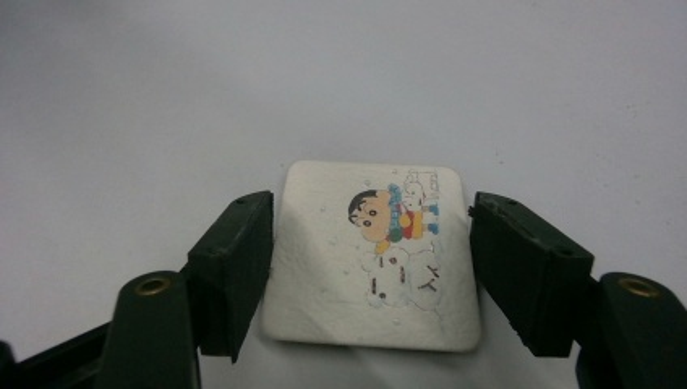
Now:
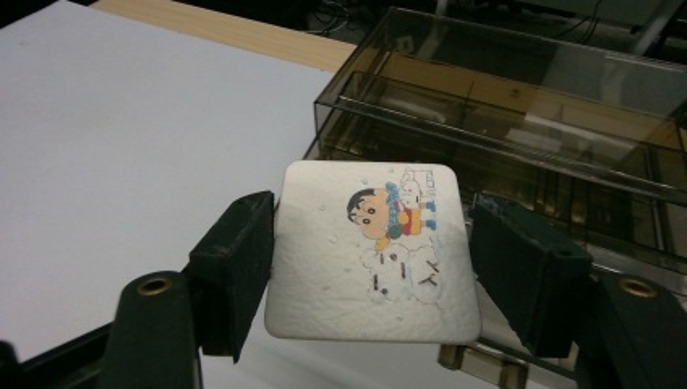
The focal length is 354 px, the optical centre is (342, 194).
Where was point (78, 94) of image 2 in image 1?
out of view
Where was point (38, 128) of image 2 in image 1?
out of view
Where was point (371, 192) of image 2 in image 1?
moved
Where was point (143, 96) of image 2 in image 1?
out of view
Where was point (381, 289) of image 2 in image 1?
moved
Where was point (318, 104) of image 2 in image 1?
out of view
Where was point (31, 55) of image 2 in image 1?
out of view
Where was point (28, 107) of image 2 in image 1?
out of view
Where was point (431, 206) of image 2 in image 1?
moved
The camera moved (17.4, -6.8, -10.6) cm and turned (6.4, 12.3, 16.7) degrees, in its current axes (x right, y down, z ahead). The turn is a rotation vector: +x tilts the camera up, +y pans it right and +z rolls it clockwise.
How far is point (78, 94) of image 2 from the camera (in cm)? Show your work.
Same point in image 1: out of view, so can't triangulate
Depth ≈ 36.6 cm
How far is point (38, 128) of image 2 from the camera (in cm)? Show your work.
Same point in image 1: out of view, so can't triangulate
Depth ≈ 33.4 cm
